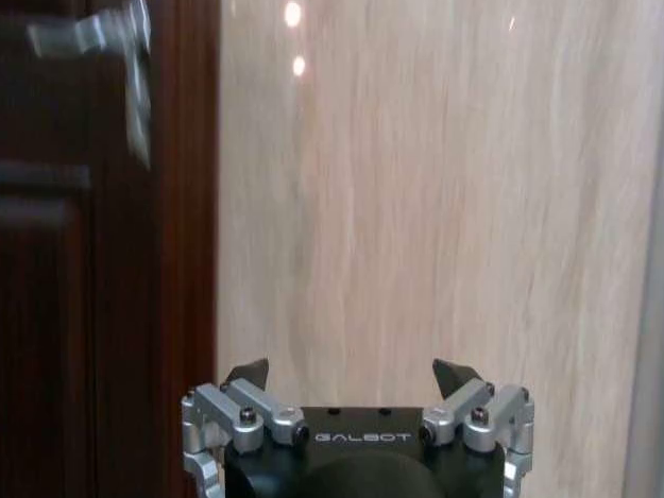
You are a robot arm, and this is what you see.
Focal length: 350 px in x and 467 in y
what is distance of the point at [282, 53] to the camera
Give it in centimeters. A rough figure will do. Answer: 37 centimeters from the camera.
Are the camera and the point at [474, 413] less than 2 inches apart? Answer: No.
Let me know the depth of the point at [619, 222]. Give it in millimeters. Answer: Maybe 394 millimeters.
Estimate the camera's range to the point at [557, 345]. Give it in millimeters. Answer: It's about 401 millimeters away.
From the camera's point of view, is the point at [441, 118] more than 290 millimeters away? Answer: Yes.
